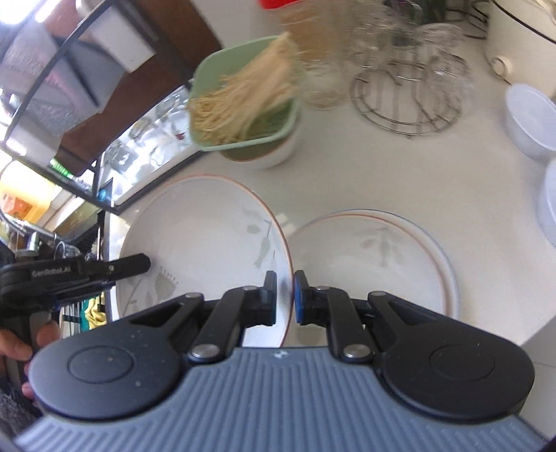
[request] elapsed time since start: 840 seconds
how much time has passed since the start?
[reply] 840 seconds
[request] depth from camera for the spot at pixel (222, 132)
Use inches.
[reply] Roughly 10.8 inches.
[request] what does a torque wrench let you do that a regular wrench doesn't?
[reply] it lets you tighten a bolt to a specific torque.
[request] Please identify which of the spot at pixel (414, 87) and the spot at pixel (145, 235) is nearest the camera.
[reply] The spot at pixel (145, 235).
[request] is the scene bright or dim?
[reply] bright and evenly lit
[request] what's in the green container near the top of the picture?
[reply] it's a bunch of pale, thin strands that look like dried noodles.
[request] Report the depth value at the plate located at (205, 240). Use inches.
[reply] Roughly 7.6 inches.
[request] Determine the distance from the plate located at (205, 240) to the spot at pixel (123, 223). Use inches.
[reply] Roughly 13.5 inches.
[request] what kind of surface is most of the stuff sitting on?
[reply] a white countertop
